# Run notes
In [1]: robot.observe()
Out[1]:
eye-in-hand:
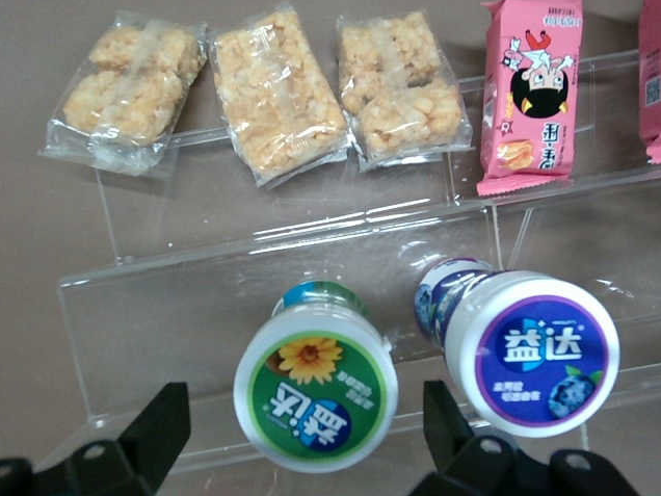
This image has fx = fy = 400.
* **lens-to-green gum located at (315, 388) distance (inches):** 5
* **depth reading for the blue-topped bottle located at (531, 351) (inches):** 5
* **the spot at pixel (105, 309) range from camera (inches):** 12
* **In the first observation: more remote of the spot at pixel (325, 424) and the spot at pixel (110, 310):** spot at pixel (110, 310)
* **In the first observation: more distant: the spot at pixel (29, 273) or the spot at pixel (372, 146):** spot at pixel (29, 273)
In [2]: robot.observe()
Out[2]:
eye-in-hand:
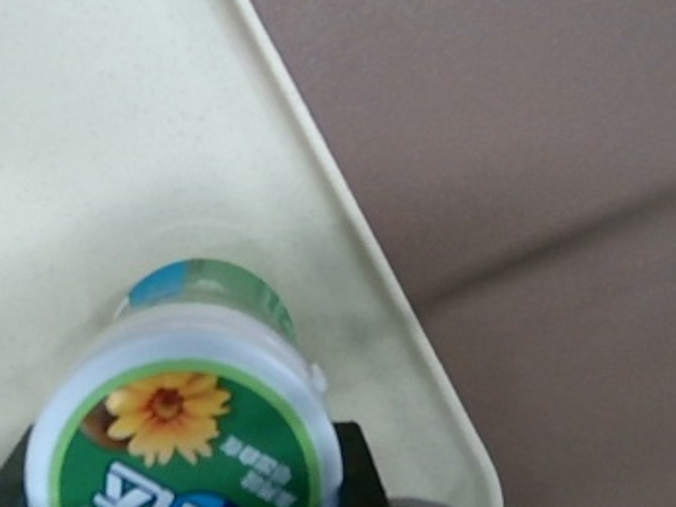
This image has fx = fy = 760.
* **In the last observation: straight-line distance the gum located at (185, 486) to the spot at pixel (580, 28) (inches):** 6
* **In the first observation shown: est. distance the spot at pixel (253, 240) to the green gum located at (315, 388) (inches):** 7
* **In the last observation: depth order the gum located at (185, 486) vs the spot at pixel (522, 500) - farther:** spot at pixel (522, 500)
